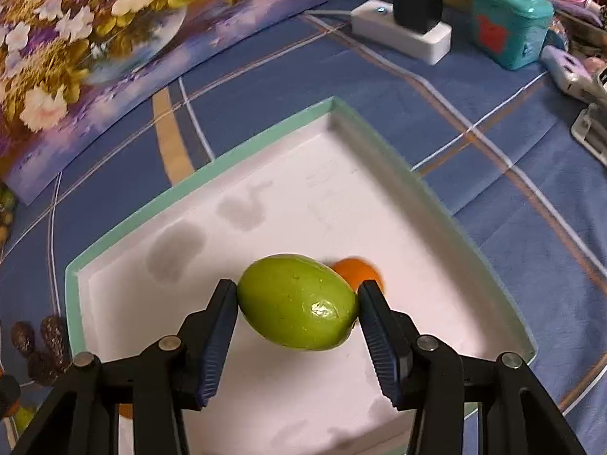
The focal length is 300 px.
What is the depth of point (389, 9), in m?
0.275
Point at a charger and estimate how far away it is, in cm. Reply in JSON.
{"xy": [413, 17], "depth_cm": 23.4}
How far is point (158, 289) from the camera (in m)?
0.216
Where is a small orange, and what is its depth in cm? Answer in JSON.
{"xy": [356, 271], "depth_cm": 15.6}
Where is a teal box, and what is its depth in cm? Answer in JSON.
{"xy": [510, 22], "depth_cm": 18.9}
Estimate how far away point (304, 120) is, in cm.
23.0
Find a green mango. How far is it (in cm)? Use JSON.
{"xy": [296, 301], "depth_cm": 10.2}
